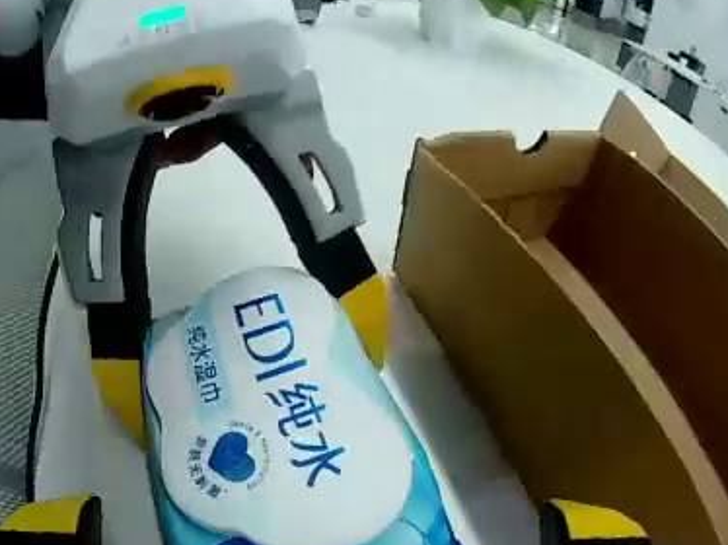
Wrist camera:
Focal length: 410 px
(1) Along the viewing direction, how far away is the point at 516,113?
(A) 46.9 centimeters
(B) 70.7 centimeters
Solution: A
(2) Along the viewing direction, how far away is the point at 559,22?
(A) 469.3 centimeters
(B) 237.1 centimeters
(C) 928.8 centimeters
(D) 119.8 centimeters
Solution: A
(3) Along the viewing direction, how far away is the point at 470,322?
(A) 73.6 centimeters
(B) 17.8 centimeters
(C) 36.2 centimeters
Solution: B
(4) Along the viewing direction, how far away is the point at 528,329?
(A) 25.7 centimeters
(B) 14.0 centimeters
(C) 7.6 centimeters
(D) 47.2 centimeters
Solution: B
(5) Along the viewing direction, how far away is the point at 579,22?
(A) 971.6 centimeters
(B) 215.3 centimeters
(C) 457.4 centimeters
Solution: C
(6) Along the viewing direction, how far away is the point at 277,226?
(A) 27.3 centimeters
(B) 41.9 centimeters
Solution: A
